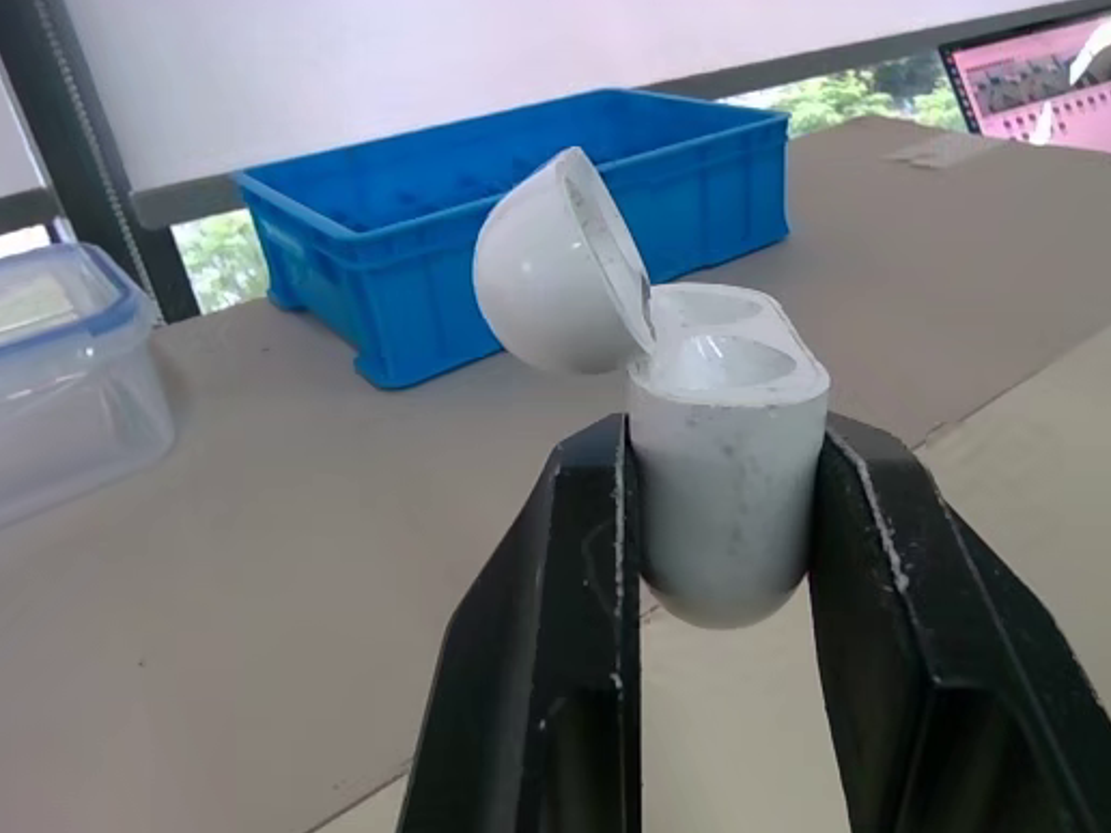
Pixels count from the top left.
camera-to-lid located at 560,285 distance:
8 cm
